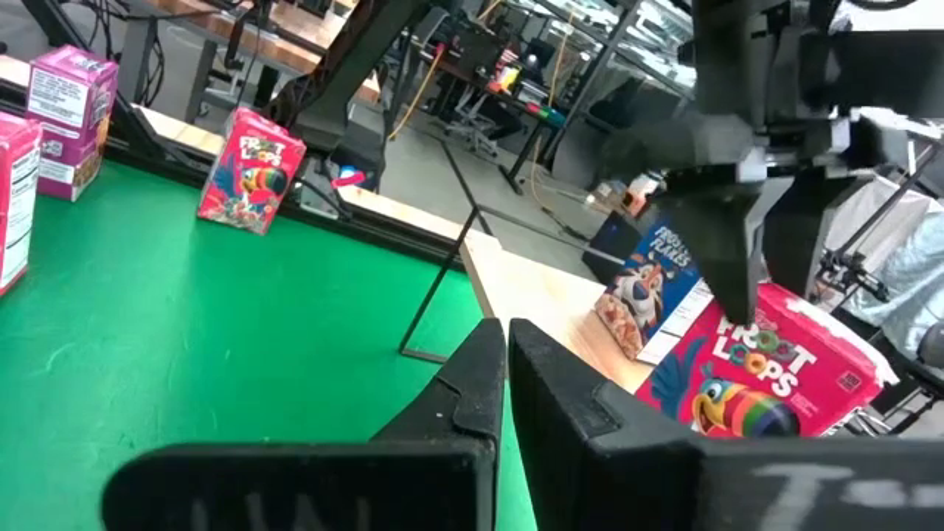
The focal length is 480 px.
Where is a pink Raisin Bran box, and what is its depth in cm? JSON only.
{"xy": [74, 78], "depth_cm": 39.7}
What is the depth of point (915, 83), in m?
0.186
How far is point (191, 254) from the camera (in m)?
0.473
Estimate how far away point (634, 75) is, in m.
4.573
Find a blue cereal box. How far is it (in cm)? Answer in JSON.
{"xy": [654, 300], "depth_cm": 38.5}
